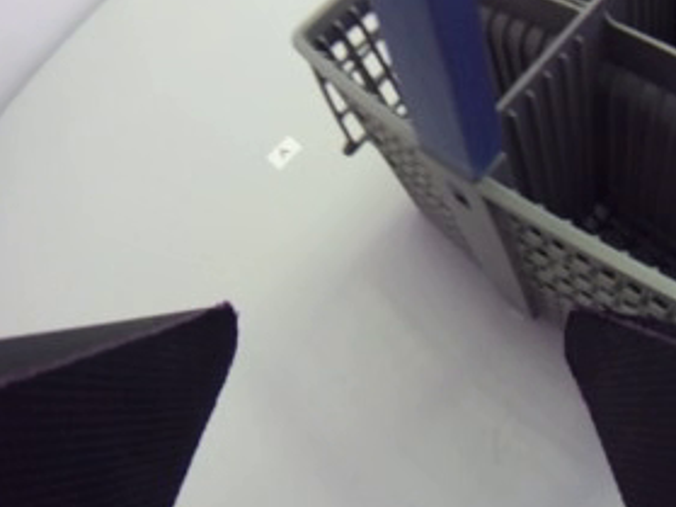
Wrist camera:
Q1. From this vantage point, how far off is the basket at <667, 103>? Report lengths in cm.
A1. 13.6 centimeters

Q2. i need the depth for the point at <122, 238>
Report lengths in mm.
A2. 337 millimeters

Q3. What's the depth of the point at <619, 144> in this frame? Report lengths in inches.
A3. 6.5 inches

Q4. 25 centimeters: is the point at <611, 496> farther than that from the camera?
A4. no

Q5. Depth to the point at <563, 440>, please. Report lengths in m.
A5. 0.190 meters

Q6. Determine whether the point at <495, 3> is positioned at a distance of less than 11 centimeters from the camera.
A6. no

